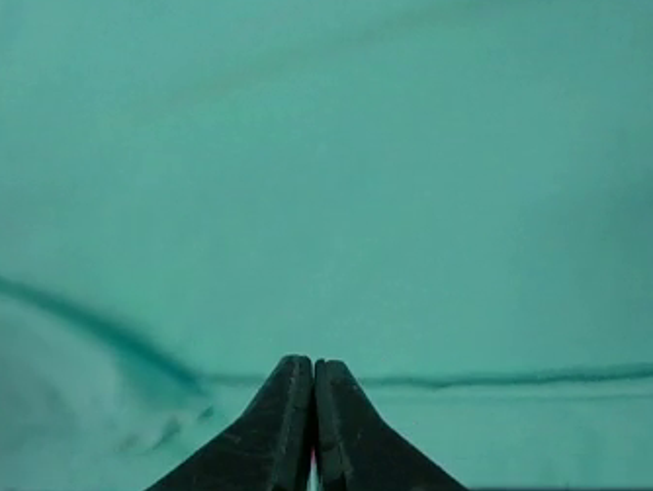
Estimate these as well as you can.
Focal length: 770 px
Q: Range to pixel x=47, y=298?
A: 0.427 metres
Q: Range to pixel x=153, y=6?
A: 0.366 metres
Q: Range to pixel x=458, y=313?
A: 0.334 metres
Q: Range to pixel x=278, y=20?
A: 0.342 metres
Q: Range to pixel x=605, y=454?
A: 0.320 metres
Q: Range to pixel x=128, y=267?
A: 0.400 metres
